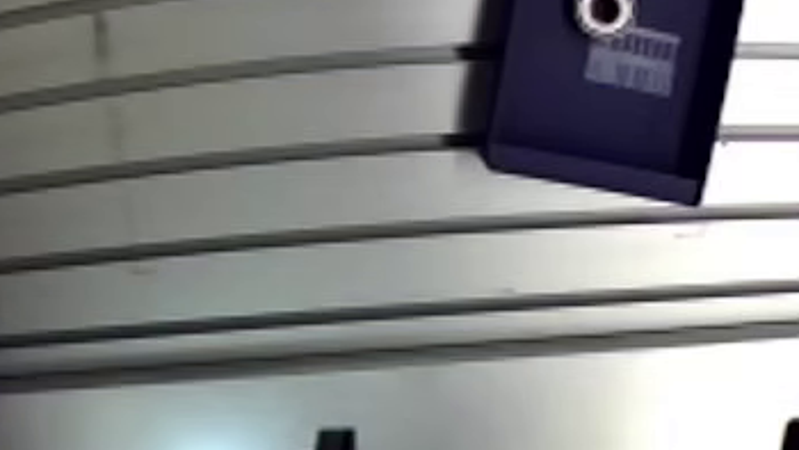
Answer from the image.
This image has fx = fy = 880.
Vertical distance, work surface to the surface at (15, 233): 0 mm
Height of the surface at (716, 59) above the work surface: 21 mm
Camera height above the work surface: 493 mm
